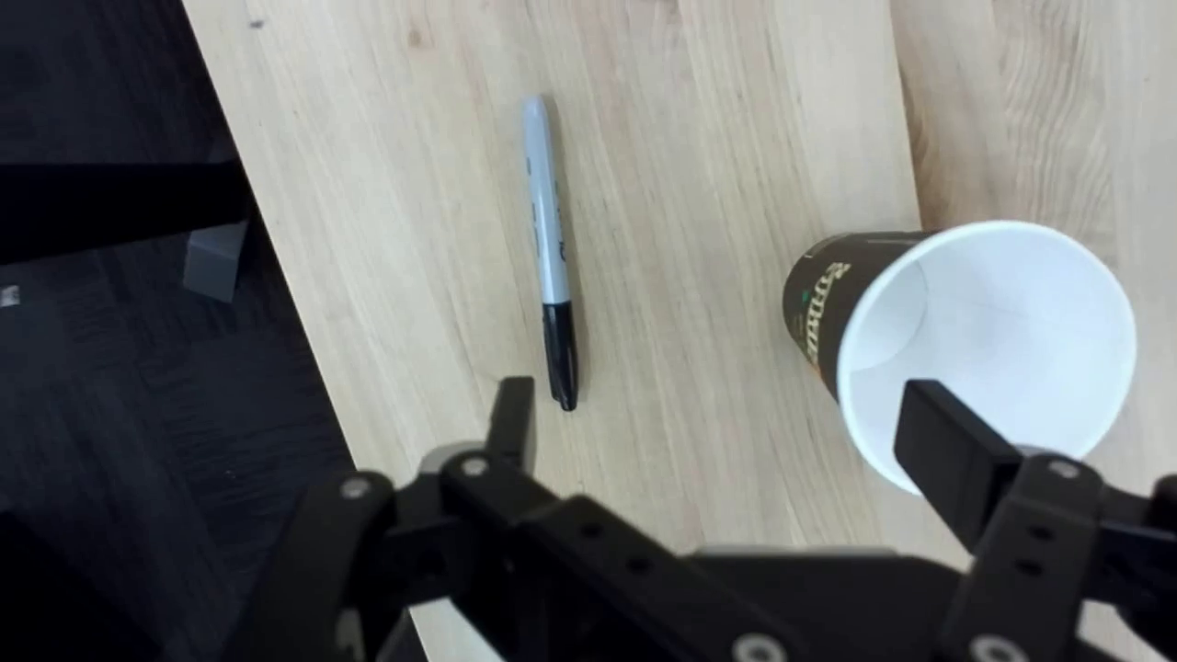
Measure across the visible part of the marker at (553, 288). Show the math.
Actual span ≈ 13.6 cm
Endpoints: (533, 96), (567, 410)
Span in pixels = √((567 - 533)² + (410 - 96)²) = 316 px
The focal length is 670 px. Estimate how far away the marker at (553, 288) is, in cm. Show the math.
Distance = focal length × actual span / span in pixels = 670 × 13.6 / 316 = 28.8 cm
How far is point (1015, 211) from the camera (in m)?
0.301
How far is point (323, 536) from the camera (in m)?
0.095
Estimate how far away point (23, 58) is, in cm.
108.2
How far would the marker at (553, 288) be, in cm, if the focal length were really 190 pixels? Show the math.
Distance = focal length × actual span / span in pixels = 190 × 13.6 / 316 = 8.2 cm
